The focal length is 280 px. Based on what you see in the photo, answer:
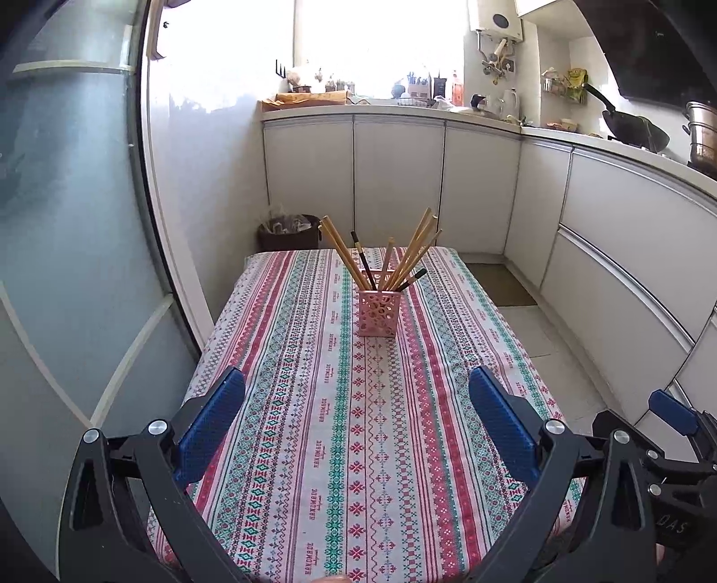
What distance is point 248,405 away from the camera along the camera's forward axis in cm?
36.0

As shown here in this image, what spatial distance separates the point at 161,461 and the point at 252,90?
3.952 ft

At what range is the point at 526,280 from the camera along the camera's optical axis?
116.5 cm

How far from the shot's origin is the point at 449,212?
1233 millimetres

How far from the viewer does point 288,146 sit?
1.056 meters

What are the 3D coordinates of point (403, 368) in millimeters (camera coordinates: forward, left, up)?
(430, -73, -122)

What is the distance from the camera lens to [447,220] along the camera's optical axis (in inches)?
49.47

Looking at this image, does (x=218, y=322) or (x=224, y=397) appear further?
(x=218, y=322)

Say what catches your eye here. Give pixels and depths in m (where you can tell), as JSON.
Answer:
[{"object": "pink perforated holder", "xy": [377, 312], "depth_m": 0.467}, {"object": "striped tablecloth", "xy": [350, 403], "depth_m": 0.374}, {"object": "wok", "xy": [636, 125]}, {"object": "glass door", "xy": [67, 224]}, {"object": "dark bin", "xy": [287, 233]}]

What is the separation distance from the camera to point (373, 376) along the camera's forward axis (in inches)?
16.41

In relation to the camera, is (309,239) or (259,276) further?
(309,239)

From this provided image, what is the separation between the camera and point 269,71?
0.956 m

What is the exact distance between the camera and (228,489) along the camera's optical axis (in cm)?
24.4

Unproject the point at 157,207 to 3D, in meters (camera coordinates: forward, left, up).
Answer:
(0.307, 0.292, 0.123)

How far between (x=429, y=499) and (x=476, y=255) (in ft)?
4.330

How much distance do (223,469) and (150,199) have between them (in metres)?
0.374

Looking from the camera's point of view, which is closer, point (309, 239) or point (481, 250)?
point (309, 239)

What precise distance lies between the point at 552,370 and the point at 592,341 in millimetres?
183
